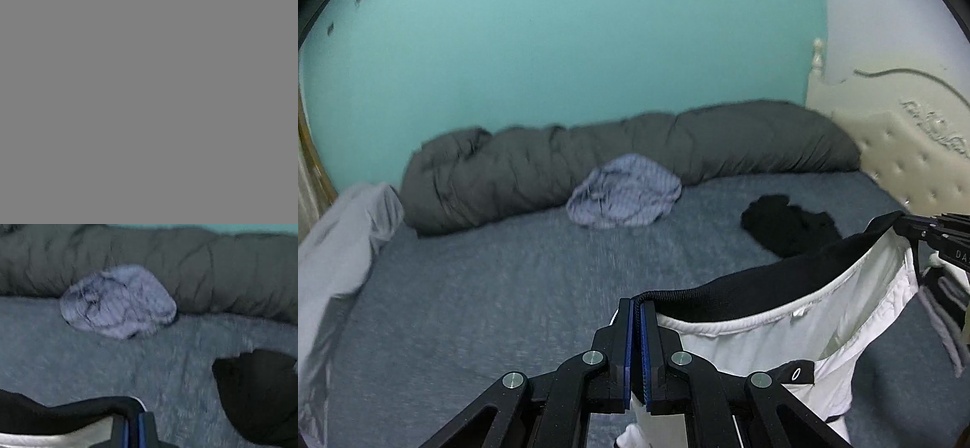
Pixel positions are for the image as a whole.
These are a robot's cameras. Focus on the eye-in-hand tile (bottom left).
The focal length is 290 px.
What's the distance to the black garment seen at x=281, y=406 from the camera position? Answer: 0.451 m
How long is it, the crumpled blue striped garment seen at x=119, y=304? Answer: 0.294 m
